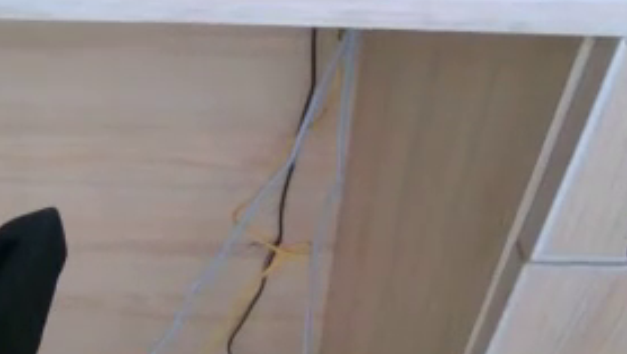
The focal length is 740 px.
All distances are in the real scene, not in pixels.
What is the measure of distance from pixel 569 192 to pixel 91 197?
75.4cm

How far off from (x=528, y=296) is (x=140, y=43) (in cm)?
57.9

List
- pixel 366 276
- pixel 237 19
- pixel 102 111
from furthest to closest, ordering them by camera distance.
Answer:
pixel 102 111 > pixel 366 276 > pixel 237 19

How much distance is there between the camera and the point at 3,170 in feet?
3.085

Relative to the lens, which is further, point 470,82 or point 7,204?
point 7,204

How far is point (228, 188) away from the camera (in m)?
0.980

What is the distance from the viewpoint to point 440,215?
1.730 ft

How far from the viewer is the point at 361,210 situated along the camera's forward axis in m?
0.827

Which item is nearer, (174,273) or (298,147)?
(298,147)

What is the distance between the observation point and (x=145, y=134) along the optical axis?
3.014 feet

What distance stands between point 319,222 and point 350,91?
0.748 ft

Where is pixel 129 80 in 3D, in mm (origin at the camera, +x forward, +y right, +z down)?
(870, -212, -109)

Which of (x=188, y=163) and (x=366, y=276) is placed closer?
(x=366, y=276)

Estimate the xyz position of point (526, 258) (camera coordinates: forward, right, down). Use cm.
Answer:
(38.3, 11.0, 4.3)

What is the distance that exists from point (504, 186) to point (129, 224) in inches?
27.81

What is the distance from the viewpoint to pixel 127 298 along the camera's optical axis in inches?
43.58

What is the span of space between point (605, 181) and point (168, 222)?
74.7 cm

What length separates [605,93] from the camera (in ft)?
0.999

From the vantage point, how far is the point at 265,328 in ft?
3.797

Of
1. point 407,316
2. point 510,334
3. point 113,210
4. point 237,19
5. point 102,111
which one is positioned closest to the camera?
point 237,19

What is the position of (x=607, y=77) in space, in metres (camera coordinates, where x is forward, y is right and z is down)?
(0.299, 0.116, -0.038)

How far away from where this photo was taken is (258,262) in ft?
3.502

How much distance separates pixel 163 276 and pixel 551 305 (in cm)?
75.7
